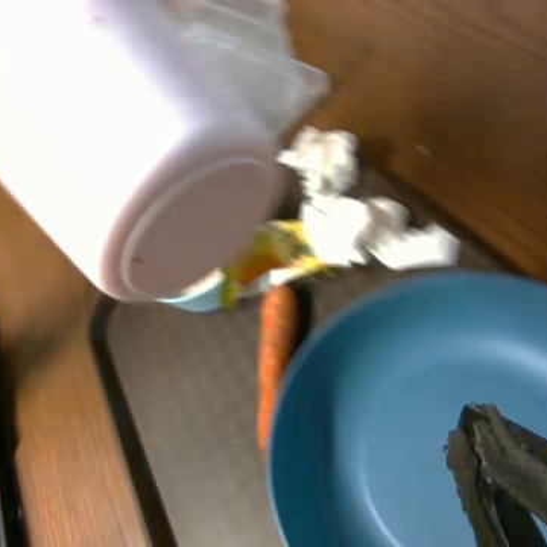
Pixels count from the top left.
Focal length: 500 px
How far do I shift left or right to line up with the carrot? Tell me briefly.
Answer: Something like 55 millimeters to the right.
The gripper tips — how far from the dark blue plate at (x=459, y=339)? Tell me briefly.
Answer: 257 millimeters.
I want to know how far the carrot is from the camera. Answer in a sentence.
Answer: I'd estimate 366 millimeters.
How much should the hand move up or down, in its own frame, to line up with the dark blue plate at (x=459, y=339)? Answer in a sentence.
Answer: It's 90 millimeters down.
